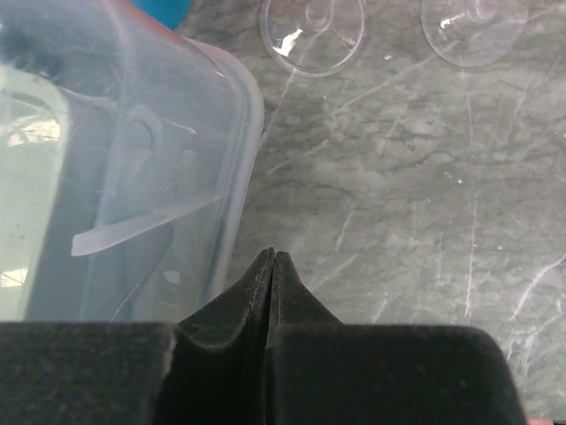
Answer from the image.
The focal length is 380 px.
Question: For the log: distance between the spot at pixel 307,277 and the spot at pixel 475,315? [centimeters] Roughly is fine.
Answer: 13 centimeters.

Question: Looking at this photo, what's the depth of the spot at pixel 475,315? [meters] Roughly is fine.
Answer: 0.27 meters.

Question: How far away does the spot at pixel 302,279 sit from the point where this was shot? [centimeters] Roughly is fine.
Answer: 27 centimeters.

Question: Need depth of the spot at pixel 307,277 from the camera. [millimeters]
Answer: 270 millimeters.

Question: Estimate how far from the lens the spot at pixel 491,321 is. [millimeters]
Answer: 276 millimeters.

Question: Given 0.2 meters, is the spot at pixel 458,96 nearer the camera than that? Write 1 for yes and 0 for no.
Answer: 0

